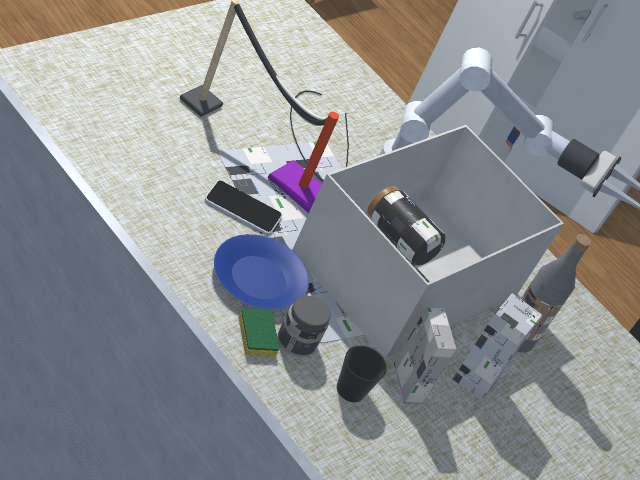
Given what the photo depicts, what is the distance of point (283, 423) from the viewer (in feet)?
7.685

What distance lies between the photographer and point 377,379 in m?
2.372

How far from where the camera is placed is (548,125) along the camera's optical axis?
2960mm

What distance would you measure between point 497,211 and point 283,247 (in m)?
0.467

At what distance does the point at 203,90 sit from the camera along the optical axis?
2.826m

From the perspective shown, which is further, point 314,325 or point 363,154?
point 363,154

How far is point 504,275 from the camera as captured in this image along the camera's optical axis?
262.3cm

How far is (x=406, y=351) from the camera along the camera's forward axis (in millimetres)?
2474

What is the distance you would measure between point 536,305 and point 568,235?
1.722 metres

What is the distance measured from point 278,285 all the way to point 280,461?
581 mm

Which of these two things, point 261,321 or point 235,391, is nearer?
point 235,391

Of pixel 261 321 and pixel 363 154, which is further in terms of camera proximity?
pixel 363 154

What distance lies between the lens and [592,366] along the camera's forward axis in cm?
269.7

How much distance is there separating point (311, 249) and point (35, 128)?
0.600 metres

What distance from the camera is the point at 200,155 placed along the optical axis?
9.020ft

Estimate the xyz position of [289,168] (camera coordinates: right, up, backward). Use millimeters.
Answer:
(-65, 152, -2786)

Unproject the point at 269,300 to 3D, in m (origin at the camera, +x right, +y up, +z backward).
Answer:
(-0.097, -0.116, -2.522)
